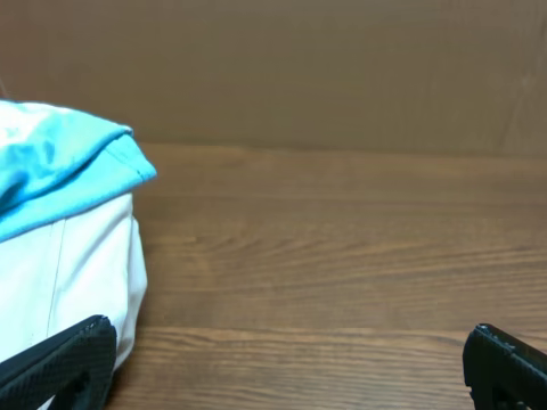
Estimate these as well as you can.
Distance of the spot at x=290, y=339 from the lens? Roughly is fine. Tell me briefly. It's about 0.29 m away.
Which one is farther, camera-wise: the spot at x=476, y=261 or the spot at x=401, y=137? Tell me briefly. The farther one is the spot at x=401, y=137.
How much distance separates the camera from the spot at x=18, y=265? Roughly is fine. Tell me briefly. 0.23 m or so.
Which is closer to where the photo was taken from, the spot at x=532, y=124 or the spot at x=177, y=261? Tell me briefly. The spot at x=177, y=261 is closer.
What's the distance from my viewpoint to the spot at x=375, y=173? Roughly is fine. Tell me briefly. About 0.55 m from the camera.
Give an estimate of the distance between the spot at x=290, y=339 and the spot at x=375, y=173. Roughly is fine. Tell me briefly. About 0.33 m apart.
